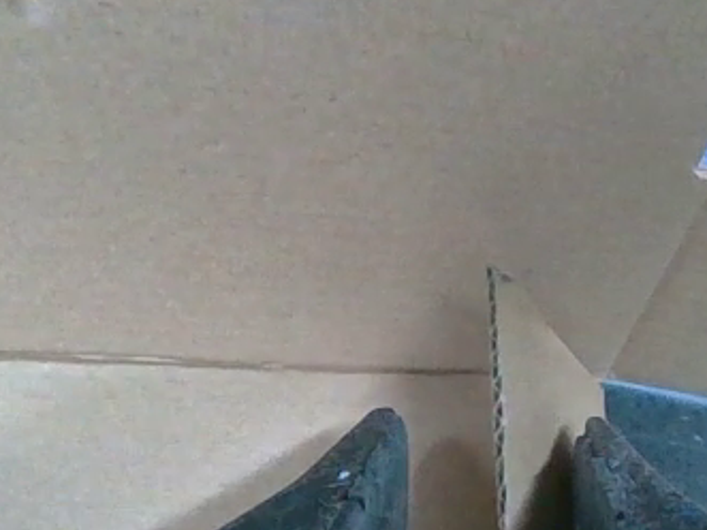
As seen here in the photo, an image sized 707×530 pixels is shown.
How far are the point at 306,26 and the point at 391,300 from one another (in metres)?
0.062

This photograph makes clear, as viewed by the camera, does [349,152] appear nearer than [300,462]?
Yes

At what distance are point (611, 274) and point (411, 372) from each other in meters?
0.046

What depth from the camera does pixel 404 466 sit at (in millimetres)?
141

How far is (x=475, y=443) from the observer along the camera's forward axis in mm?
172

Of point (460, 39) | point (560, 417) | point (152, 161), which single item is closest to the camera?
point (460, 39)

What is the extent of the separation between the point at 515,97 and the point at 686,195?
34mm

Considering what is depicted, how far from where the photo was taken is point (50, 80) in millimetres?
121

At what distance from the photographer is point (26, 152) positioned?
13.3 cm

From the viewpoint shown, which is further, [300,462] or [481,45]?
[300,462]

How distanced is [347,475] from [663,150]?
6.2cm

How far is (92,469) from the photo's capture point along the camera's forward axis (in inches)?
6.42

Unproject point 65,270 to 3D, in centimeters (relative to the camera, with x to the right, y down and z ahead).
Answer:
(-4.4, 0.1, 15.4)

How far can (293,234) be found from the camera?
145 mm

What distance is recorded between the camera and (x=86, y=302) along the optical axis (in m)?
0.161

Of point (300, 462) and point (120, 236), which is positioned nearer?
point (120, 236)

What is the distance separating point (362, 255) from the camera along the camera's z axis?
0.490ft

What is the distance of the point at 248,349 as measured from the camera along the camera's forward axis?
173mm

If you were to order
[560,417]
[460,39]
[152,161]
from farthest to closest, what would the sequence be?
[560,417], [152,161], [460,39]

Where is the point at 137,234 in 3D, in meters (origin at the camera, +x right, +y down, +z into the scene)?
(-0.032, -0.004, 0.146)

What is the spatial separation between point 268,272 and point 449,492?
2.02 inches

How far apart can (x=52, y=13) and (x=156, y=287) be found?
0.184 ft

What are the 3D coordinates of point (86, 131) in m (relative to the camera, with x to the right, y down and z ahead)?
(-0.034, -0.017, 0.128)
